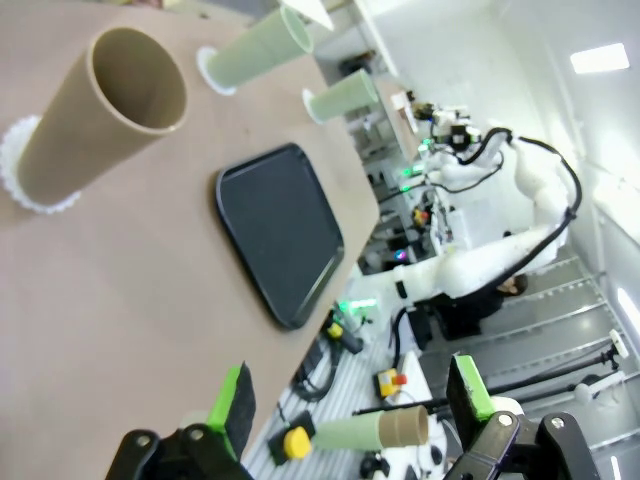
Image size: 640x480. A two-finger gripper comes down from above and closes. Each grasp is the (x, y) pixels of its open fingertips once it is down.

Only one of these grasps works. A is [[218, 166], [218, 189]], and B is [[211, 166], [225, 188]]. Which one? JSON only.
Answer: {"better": "B", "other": "finger_hits_object"}

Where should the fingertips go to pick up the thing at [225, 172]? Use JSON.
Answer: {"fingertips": [[241, 284], [256, 264]]}

